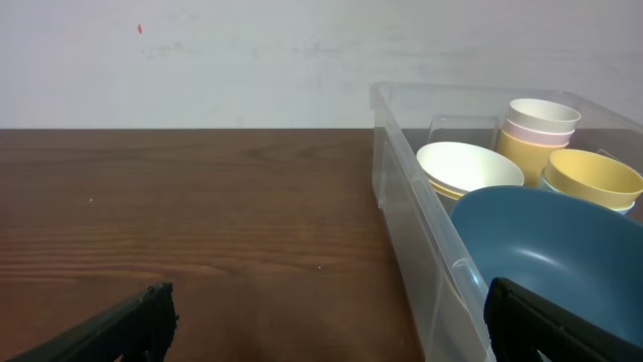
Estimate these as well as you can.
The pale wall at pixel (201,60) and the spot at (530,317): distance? Looks like 22.2 inches.
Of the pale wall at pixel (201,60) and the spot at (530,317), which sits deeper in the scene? The pale wall at pixel (201,60) sits farther back.
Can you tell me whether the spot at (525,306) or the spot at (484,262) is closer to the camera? The spot at (525,306), it seems.
